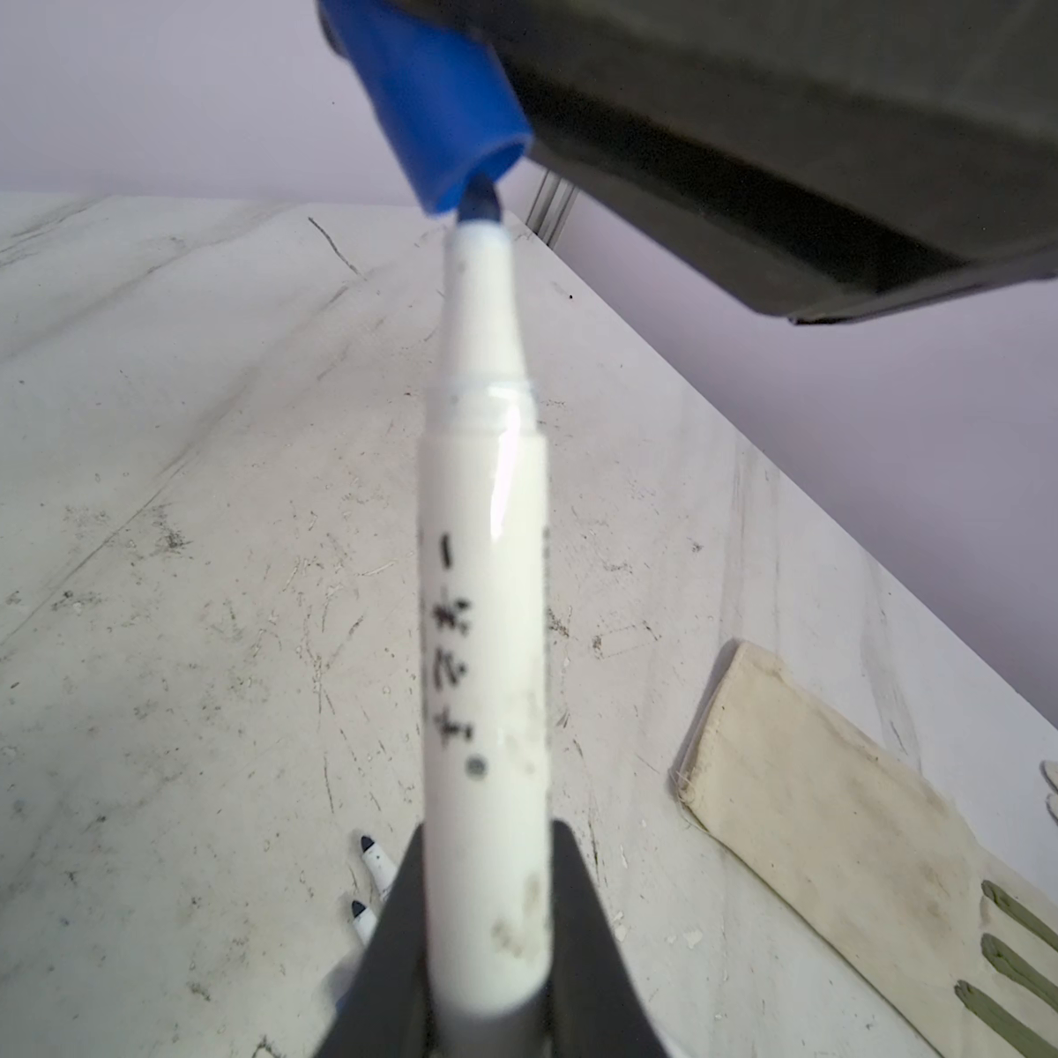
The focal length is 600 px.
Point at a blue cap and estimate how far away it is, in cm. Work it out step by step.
Pixel: (440, 111)
Edges: (374, 112), (487, 49)
Size in pixels = √((487 − 374)² + (112 − 49)²) = 129 px
True size ≈ 1.3 cm
Depth = focal length × true size / size in pixels = 600 × 1.3 / 129 = 6.0 cm
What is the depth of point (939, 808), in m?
0.344
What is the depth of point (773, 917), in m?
0.273
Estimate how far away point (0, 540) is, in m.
0.235
